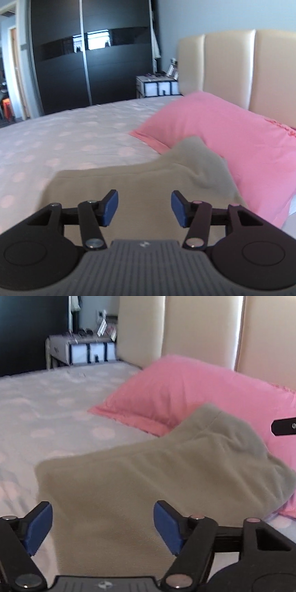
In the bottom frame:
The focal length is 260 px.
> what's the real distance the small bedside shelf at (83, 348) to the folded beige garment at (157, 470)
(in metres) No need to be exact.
1.36 m
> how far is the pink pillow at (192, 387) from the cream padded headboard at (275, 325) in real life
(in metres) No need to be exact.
0.43 m
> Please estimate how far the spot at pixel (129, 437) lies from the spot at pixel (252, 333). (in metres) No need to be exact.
0.63 m
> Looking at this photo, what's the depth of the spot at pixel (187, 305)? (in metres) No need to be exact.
1.09 m
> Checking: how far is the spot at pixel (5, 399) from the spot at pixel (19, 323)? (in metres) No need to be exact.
1.35 m
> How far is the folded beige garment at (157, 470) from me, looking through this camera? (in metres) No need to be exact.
0.49 m
